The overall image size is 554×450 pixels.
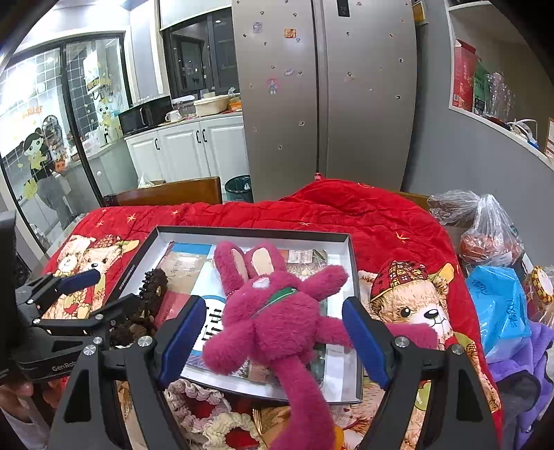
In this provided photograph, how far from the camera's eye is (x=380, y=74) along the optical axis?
0.682 meters

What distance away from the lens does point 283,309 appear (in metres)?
0.174

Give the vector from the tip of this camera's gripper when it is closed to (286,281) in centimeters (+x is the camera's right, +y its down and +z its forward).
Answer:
(1.2, 0.4, 7.1)

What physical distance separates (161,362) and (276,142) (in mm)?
1146

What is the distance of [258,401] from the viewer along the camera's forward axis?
0.151m

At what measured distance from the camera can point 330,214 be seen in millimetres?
370

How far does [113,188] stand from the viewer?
5.594 feet

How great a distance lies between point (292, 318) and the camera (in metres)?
0.170

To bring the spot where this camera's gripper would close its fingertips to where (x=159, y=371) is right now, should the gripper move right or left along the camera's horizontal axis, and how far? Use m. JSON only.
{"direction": "left", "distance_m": 0.043}

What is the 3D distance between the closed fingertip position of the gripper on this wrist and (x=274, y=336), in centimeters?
5.3

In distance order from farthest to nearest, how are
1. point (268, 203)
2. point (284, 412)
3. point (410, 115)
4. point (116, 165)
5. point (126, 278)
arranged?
point (116, 165), point (410, 115), point (268, 203), point (126, 278), point (284, 412)

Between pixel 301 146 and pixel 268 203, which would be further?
pixel 301 146

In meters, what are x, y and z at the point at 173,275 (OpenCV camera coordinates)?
(-0.148, 0.054, 0.289)

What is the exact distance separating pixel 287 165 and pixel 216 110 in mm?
849

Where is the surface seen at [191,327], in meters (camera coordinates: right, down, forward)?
(-0.040, 0.043, 0.092)

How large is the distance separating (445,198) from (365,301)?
386 mm

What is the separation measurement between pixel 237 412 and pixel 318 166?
45.44 inches

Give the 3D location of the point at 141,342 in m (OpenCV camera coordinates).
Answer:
(-0.055, 0.043, 0.068)

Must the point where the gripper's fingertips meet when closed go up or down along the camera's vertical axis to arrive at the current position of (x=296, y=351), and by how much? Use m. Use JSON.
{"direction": "down", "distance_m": 0.059}

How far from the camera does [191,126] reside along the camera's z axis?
1.432m

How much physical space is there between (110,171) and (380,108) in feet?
7.668

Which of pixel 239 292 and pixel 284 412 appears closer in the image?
pixel 284 412

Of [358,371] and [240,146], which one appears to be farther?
[240,146]

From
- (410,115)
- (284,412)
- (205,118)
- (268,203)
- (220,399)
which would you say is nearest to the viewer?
(284,412)

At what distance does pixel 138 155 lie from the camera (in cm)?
165.1

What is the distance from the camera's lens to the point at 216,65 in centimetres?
144.6

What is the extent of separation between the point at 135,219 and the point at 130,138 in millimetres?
1782
